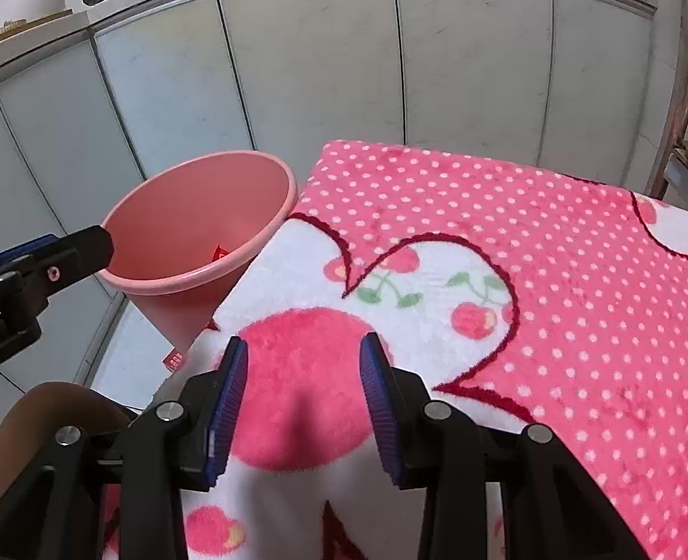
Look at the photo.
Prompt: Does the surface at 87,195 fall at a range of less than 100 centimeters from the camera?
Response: Yes

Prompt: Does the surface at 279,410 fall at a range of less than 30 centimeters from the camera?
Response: Yes

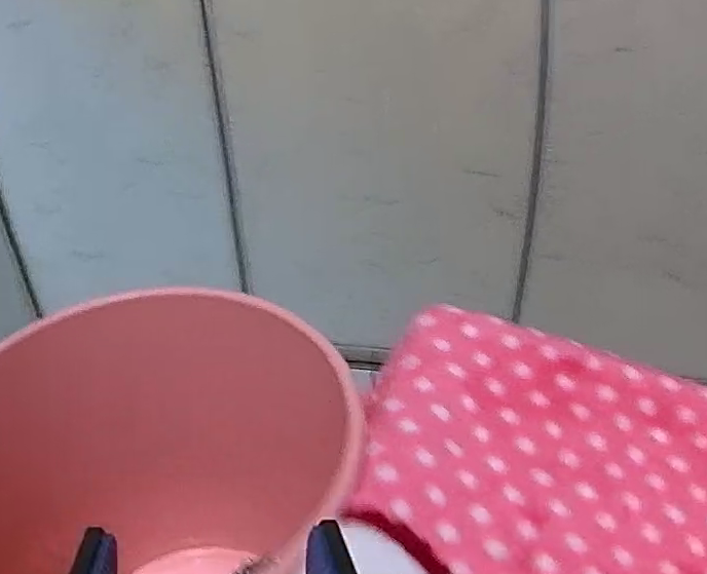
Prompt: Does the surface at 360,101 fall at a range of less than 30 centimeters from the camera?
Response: No

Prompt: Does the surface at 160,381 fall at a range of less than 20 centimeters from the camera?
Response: No

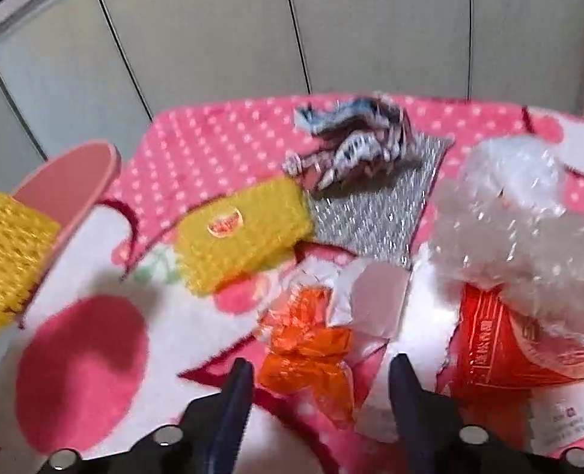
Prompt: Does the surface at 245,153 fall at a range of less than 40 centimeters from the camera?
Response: Yes

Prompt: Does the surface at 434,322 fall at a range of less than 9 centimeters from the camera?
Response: No

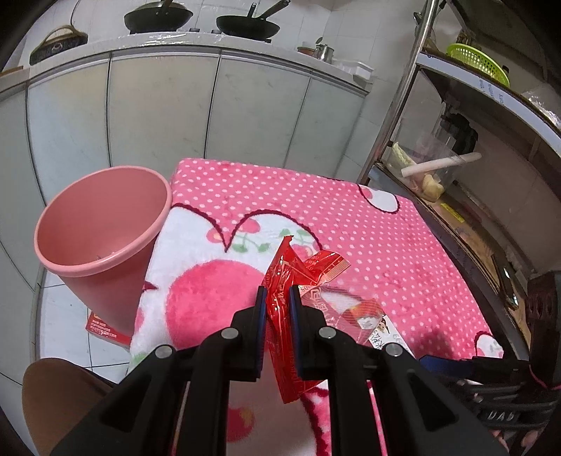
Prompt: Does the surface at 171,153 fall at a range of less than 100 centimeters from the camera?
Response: Yes

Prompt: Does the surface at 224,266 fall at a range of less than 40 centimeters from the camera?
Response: Yes

